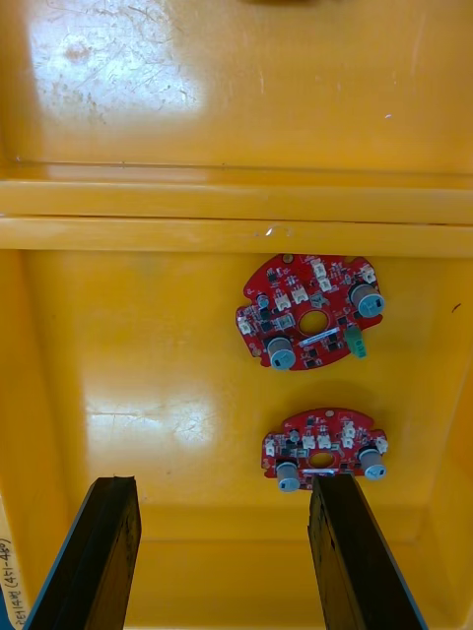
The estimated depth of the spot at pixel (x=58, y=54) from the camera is 8.0 inches.
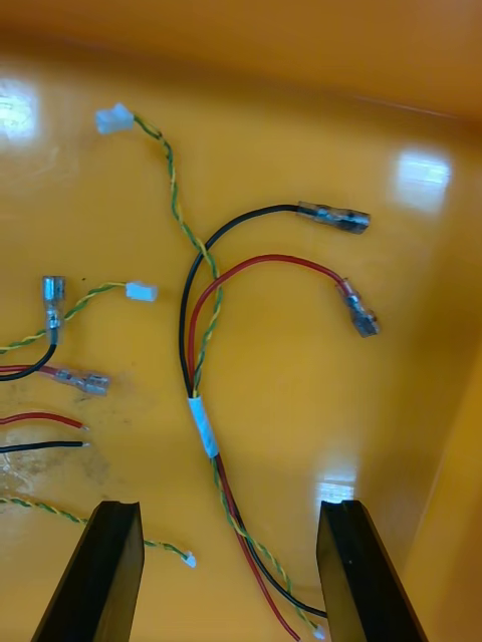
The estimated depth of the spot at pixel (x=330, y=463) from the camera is 5.9 inches.
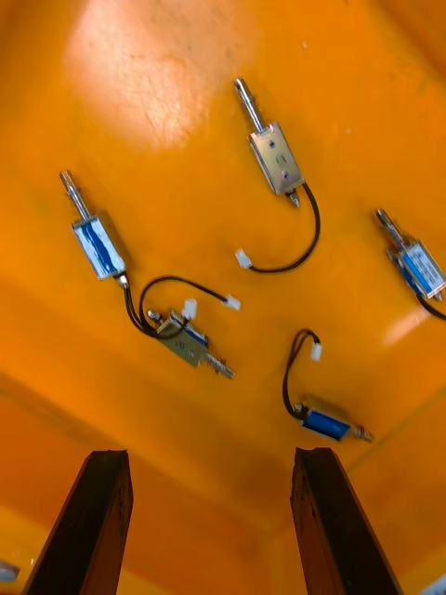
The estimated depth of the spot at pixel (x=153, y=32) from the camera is 6.4 inches.
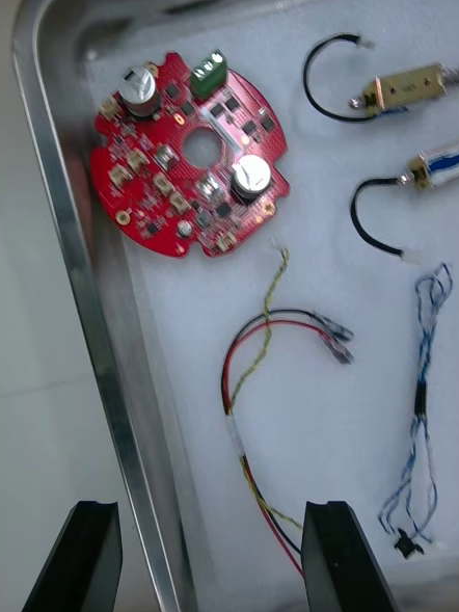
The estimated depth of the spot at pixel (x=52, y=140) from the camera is 6.9 inches.
